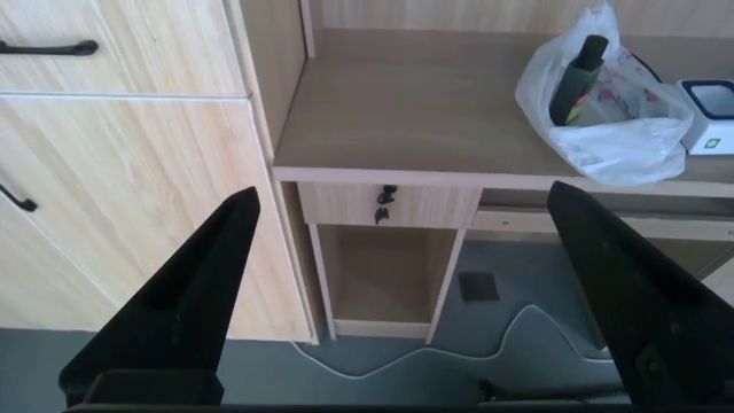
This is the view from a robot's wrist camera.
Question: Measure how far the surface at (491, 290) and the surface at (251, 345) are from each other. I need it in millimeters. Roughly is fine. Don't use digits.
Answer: seven hundred twenty millimetres

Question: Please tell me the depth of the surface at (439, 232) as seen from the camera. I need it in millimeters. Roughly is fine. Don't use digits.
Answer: eight hundred sixty-three millimetres

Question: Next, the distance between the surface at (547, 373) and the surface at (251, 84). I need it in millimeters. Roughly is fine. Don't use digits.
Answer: one thousand twenty-one millimetres

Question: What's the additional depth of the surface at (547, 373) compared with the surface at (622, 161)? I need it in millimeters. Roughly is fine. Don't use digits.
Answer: five hundred twenty-four millimetres

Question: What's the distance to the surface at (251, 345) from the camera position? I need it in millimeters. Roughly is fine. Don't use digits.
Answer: one thousand fifty-one millimetres

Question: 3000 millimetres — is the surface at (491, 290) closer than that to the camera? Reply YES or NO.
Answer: YES

